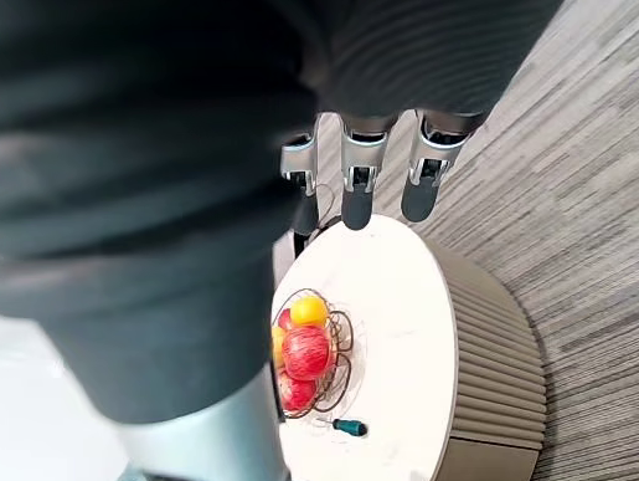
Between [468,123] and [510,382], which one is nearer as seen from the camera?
[468,123]

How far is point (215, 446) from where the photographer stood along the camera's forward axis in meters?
0.07

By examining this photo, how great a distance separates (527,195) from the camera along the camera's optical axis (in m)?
0.77

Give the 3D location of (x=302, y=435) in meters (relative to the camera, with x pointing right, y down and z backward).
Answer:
(-0.031, 0.358, -0.674)

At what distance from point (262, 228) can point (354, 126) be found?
0.07m

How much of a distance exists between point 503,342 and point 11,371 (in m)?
0.94

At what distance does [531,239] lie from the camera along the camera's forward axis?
2.407 feet

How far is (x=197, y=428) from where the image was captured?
0.207ft

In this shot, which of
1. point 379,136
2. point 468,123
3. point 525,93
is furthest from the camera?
point 525,93

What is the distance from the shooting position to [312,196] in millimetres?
158

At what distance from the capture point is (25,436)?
0.72 metres

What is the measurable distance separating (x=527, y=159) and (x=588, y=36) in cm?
28.1

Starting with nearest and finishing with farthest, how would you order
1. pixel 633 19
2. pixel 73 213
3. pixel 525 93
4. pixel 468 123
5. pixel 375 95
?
pixel 73 213, pixel 375 95, pixel 468 123, pixel 633 19, pixel 525 93

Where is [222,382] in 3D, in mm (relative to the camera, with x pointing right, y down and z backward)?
(-16, 24, -63)

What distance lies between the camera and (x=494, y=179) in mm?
863

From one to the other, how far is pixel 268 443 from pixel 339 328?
2.036 feet

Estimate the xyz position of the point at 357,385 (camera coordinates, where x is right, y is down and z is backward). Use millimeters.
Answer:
(63, 236, -595)

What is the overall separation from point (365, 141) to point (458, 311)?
43.3cm

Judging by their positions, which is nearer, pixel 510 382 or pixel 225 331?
pixel 225 331

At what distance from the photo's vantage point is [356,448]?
0.55m

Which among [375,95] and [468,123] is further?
[468,123]

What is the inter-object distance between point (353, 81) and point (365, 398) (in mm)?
575

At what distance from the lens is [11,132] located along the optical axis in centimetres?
4.2
